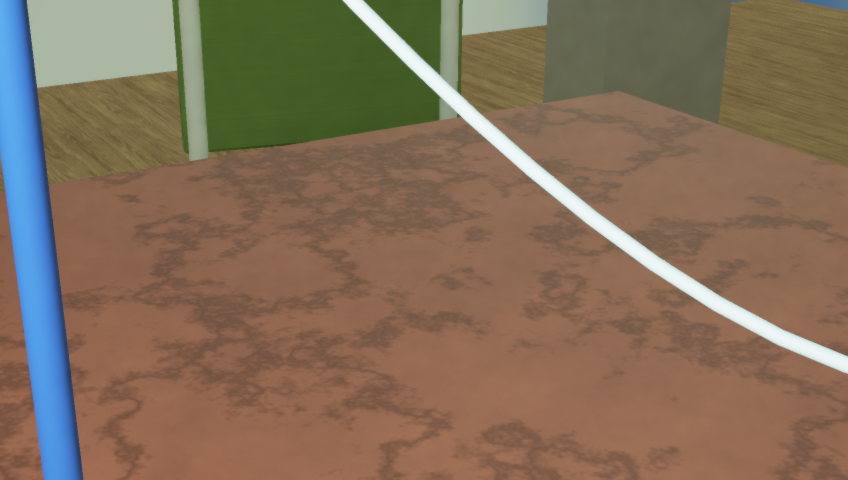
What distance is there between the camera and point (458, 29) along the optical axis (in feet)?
5.666

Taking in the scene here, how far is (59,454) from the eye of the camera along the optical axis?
0.379 meters

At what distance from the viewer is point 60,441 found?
37.7 centimetres

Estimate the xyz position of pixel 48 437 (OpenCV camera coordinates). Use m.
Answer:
(-0.121, 0.064, 0.376)

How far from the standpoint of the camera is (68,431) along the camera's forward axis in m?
0.378

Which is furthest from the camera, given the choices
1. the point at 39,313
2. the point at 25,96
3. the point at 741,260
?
the point at 741,260

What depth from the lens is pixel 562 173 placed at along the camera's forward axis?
0.946 meters

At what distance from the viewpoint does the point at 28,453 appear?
55.2 cm

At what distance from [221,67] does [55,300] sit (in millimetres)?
1322

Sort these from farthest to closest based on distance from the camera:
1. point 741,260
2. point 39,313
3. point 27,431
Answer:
point 741,260 > point 27,431 > point 39,313

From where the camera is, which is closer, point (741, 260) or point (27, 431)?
point (27, 431)

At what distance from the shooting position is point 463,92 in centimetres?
423.7

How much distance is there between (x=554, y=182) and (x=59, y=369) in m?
0.186

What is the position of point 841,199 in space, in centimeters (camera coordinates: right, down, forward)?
(32.1, -3.1, 89.3)

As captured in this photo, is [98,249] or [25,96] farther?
[98,249]

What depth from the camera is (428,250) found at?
31.15 inches

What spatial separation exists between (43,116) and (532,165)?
12.718 ft

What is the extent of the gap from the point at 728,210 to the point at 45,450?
60.9 centimetres

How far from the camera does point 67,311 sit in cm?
69.7

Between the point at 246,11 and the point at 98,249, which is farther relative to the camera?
the point at 246,11

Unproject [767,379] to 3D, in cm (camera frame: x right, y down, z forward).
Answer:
(18.5, 7.5, 62.6)

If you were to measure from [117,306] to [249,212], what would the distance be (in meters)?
0.173

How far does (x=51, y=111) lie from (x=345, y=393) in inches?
141.85
